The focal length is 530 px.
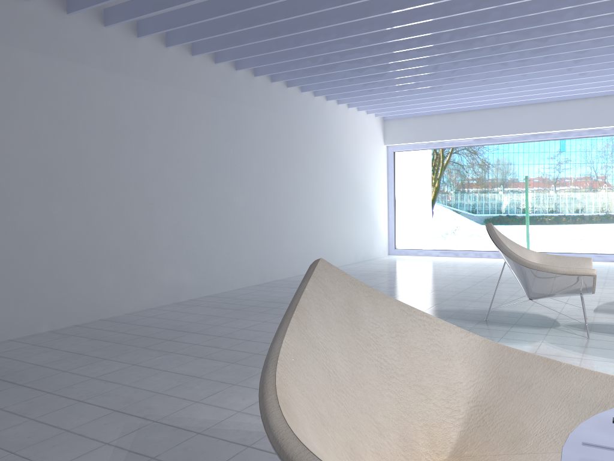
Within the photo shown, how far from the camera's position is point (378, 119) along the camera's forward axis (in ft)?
30.8

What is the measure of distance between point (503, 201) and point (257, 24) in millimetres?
7246

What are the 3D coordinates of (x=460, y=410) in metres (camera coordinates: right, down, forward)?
(0.41, 0.48, 1.43)

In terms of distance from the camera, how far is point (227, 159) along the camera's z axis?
5861 mm

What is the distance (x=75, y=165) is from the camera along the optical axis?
425 centimetres

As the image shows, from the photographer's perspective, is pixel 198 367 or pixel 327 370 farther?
pixel 198 367

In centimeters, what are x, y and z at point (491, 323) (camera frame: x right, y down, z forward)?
(140, 70, 403)

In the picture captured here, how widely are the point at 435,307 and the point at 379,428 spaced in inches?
140

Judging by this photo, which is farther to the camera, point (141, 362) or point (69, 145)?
point (69, 145)

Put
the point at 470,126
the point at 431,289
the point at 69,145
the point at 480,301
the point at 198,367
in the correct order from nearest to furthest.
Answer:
the point at 198,367, the point at 69,145, the point at 480,301, the point at 431,289, the point at 470,126

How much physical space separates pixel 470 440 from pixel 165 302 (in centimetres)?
412

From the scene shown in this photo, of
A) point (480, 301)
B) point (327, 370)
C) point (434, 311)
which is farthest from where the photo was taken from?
point (480, 301)

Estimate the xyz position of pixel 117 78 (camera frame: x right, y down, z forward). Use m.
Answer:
(-1.64, -1.31, 4.60)

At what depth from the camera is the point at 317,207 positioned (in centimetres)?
756

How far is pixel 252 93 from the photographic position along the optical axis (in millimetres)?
6248

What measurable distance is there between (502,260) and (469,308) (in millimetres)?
4302

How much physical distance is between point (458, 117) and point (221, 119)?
472 cm

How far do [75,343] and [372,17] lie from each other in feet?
11.8

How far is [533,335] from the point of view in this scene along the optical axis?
3.64 m

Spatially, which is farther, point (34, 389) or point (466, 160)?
point (466, 160)

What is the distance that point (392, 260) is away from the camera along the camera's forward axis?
888 centimetres

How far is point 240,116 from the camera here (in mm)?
6058

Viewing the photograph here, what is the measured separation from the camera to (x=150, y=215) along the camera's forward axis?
4927 millimetres
